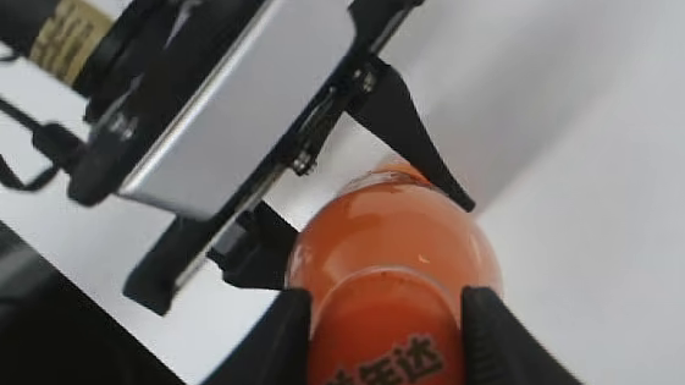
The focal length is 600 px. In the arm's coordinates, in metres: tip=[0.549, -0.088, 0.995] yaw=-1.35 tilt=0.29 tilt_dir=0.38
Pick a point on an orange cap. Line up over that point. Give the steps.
Orange cap: at (385, 361)
Where the gripper would land: (387, 335)
Gap right in the image ≈ 0.000 m
Gap up in the image ≈ 0.000 m
Image right, in the arm's axes = (cos(yaw), sin(yaw)) = (cos(-1.35), sin(-1.35)) = (0.219, -0.976)
Image up, in the arm's axes = (-sin(yaw), cos(yaw)) = (0.976, 0.219)
Move = gap right × image right + gap up × image up = 0.000 × (0.219, -0.976) + 0.000 × (0.976, 0.219) = (0.000, 0.000) m
New position = tip + move = (0.549, -0.088) + (0.000, 0.000) = (0.549, -0.088) m
Length of the move = √(0.000² + 0.000²) = 0.000 m
Lined up already (within 0.02 m)? 0.000 < 0.02, so yes
